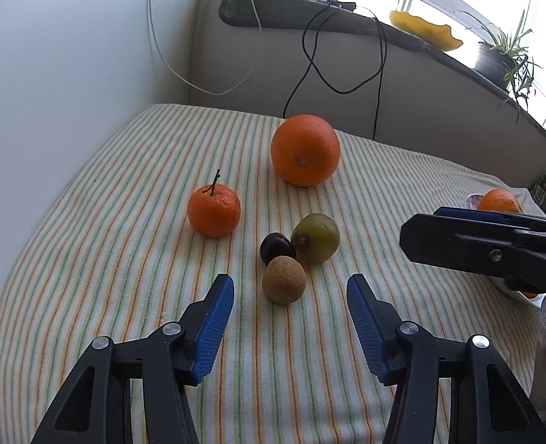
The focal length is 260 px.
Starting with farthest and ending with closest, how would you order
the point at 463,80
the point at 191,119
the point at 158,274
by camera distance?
the point at 463,80 → the point at 191,119 → the point at 158,274

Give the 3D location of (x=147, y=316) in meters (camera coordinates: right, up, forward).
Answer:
(-0.072, -0.054, 0.126)

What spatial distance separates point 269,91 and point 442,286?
45.7 cm

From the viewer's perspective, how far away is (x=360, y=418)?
10.0 cm

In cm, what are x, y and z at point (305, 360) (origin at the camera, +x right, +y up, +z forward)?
(1.7, -7.6, 12.4)

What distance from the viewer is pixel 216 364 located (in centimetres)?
11.6

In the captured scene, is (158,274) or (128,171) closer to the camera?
(158,274)

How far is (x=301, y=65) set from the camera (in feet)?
1.392

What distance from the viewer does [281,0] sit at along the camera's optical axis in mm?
341

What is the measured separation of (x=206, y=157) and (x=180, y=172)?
33mm

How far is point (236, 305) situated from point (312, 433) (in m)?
0.085

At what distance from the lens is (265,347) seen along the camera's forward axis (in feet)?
0.418

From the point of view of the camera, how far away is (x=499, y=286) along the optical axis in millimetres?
168

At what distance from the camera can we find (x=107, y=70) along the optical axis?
0.192 metres

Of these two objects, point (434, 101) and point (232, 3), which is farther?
point (434, 101)

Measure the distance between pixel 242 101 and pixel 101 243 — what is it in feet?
1.395

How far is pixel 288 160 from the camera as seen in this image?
0.205 m

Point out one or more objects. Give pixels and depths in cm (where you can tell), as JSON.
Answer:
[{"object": "potted plant", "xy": [498, 59]}, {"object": "green fruit", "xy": [315, 238], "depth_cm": 16.1}, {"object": "stem", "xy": [212, 185]}, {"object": "yellow dish", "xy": [426, 29], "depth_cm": 35.0}, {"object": "dark plum", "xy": [277, 248], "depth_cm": 15.8}, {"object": "small tan fruit", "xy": [284, 279], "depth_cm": 13.7}]
